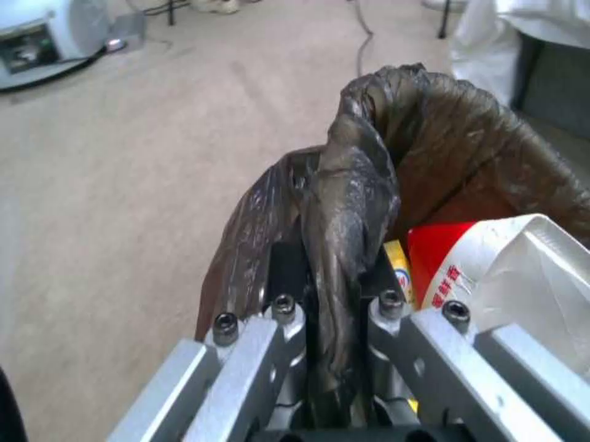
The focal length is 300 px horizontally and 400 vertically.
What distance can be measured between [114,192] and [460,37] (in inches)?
38.02

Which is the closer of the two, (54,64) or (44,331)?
(44,331)

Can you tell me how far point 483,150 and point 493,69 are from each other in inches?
29.33

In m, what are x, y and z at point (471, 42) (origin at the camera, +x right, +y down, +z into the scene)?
(0.443, -0.341, 0.743)

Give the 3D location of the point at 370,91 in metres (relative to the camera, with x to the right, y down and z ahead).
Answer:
(0.043, -0.056, 0.168)

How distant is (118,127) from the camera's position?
97.8 cm

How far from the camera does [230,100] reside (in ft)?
3.407

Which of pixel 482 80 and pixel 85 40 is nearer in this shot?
pixel 482 80

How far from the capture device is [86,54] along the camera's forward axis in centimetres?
121.2

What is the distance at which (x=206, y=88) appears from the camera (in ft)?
3.588

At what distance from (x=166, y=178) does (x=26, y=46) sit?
788mm

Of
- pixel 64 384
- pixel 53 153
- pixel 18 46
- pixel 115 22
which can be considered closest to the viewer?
pixel 64 384

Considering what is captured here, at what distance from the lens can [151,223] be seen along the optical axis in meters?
0.734

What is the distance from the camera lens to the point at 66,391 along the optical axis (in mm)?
522

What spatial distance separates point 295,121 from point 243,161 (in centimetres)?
20.9

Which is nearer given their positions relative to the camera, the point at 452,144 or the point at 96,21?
the point at 452,144

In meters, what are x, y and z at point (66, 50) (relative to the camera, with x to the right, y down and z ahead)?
(-0.893, -0.507, 1.151)

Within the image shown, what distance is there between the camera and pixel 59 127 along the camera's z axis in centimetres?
99.2

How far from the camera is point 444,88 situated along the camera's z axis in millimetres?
177

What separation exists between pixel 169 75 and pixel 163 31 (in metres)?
0.374

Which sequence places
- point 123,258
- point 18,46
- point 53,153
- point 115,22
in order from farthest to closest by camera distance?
point 115,22 → point 18,46 → point 53,153 → point 123,258

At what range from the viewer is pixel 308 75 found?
43.97 inches

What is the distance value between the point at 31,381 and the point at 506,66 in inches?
46.23
